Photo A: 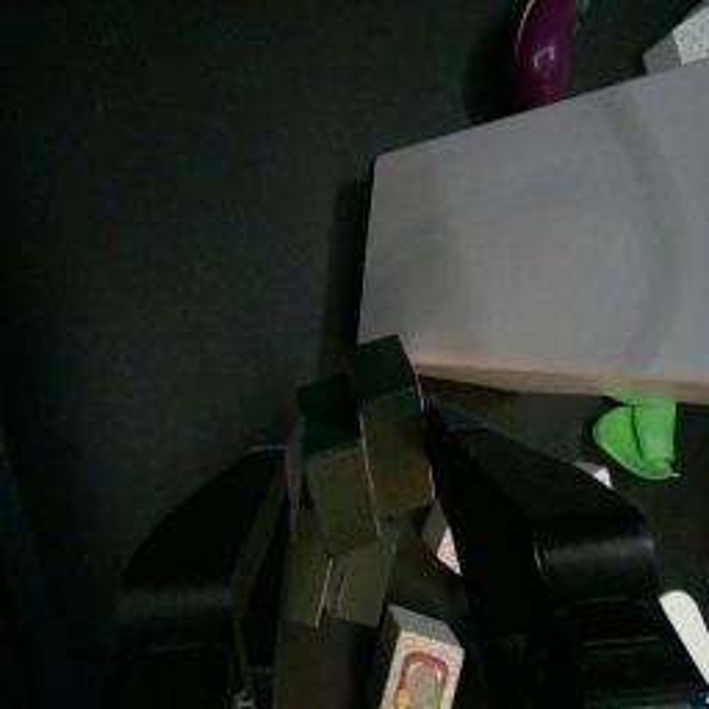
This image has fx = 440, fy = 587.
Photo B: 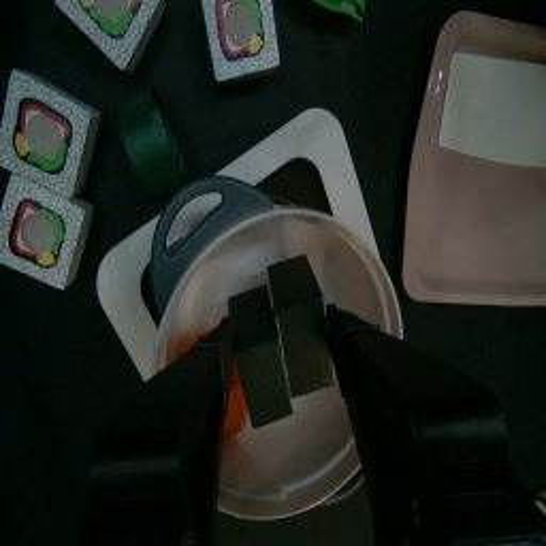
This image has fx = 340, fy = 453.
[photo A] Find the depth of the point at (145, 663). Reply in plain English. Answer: 6.8 cm.
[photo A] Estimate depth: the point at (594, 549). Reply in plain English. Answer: Maybe 7.3 cm.
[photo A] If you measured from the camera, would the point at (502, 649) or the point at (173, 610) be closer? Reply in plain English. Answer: The point at (173, 610) is closer.
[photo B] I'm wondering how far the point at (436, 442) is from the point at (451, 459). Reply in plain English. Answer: About 0.5 cm apart.
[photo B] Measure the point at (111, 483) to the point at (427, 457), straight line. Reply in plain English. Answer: Best guess: 6.7 cm.
